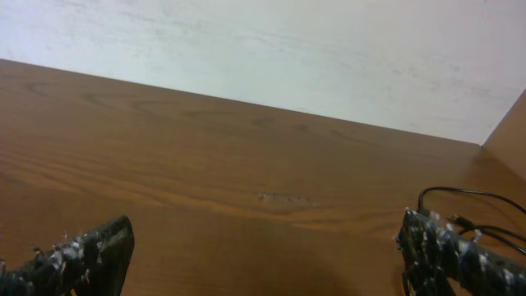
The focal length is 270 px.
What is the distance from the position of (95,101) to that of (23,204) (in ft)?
0.86

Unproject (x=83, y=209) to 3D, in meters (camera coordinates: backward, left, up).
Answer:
(-0.292, 0.195, -0.069)

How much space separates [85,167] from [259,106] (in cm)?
37.0

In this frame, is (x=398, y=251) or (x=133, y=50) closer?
(x=398, y=251)

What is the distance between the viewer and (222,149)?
43.6 centimetres

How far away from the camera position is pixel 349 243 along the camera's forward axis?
1.046ft

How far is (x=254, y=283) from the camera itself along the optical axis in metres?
0.26

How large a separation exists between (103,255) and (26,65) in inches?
27.84

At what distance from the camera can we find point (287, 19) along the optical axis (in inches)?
20.31

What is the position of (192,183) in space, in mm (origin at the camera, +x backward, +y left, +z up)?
(-358, 91, -49)

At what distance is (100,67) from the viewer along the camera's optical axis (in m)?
0.57

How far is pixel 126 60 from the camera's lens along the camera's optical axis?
0.56 meters

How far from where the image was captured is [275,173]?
0.41 meters

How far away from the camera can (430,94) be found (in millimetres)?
593

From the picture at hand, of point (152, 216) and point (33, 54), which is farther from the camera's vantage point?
point (33, 54)

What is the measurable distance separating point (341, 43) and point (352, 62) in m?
0.05
